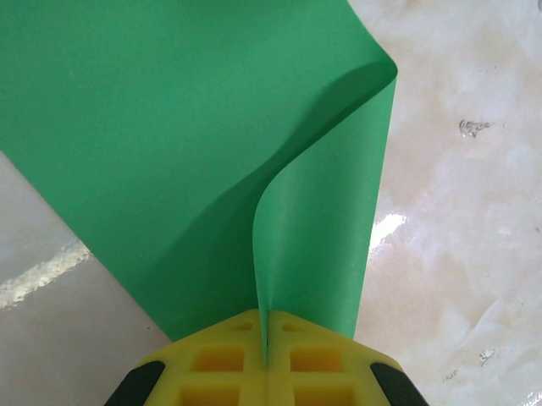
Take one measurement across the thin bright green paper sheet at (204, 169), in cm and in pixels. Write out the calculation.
Actual span ≈ 9.5 cm
Edge pixels: (19, 169), (380, 169)
Span in pixels = 380 - 19 = 361 px
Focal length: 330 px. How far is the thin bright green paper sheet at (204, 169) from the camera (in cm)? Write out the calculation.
Distance from the camera = focal length × actual span / span in pixels = 330 × 9.5 / 361 = 8.7 cm
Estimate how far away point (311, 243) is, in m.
0.10
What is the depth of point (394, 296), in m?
0.11
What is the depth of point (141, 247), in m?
0.08
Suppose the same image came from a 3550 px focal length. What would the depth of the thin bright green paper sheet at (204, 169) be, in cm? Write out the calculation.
Distance from the camera = focal length × actual span / span in pixels = 3550 × 9.5 / 361 = 93.4 cm
